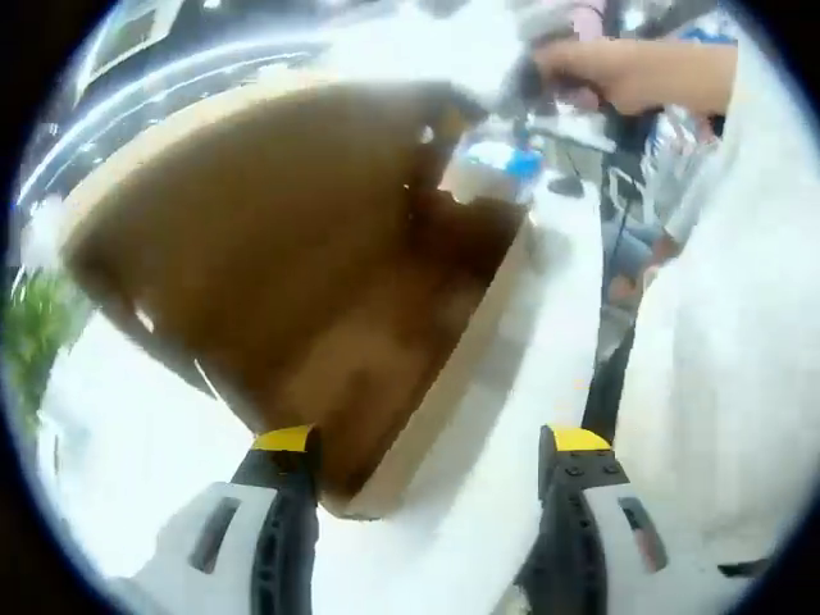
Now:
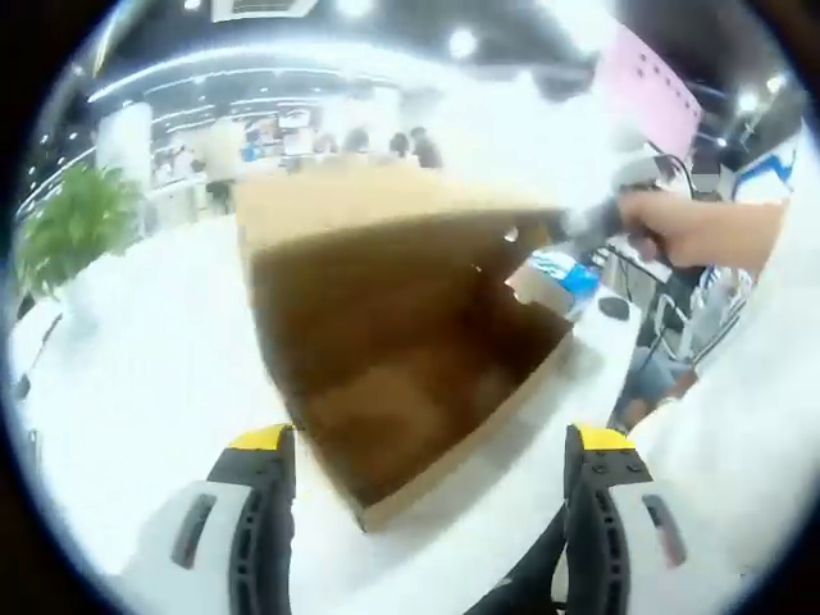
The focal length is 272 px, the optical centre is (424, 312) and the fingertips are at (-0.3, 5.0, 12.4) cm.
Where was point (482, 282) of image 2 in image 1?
[414, 198]
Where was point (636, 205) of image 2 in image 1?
[555, 56]
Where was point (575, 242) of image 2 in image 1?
[498, 115]
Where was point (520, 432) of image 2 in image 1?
[507, 352]
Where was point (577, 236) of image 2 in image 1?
[496, 107]
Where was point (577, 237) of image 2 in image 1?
[497, 109]
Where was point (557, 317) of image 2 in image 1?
[508, 205]
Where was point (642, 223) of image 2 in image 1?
[569, 74]
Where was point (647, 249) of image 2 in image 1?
[585, 100]
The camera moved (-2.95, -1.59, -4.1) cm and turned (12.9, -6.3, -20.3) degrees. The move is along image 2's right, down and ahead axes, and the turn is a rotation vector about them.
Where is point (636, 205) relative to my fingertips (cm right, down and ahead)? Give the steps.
Match in image 1: (555, 56)
Lens distortion: too large to triangulate
Estimated depth ≈ 17.7 cm
Right of the camera ≈ 19.3 cm
Down from the camera ≈ -9.7 cm
Offset = (right, down, depth) − fingertips = (19.3, -9.7, 17.7) − (-0.3, 5.0, 12.4) = (19.6, -14.7, 5.3) cm
Between the fingers? no
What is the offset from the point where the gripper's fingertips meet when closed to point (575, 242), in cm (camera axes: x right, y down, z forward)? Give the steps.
Match in image 1: (498, 115)
Lens distortion: too large to triangulate
Estimated depth ≈ 23.3 cm
Right of the camera ≈ 15.0 cm
Down from the camera ≈ -6.9 cm
Offset = (right, down, depth) − fingertips = (15.0, -6.9, 23.3) − (-0.3, 5.0, 12.4) = (15.3, -11.9, 10.9) cm
Between the fingers? no
